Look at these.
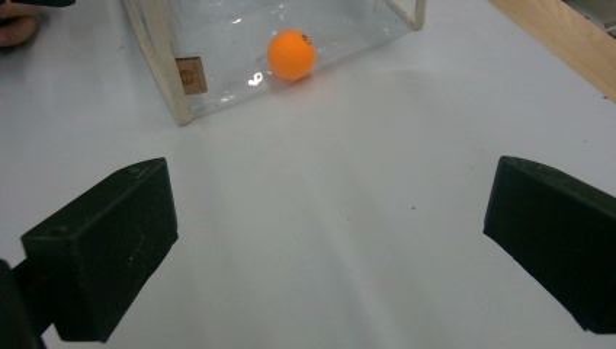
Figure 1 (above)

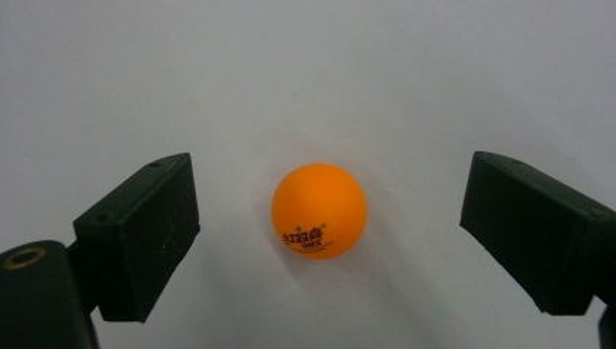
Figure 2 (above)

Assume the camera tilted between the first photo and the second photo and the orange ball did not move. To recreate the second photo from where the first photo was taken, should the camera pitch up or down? up
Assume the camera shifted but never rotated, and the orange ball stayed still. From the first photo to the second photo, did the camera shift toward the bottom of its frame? no
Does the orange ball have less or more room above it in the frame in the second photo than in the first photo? more
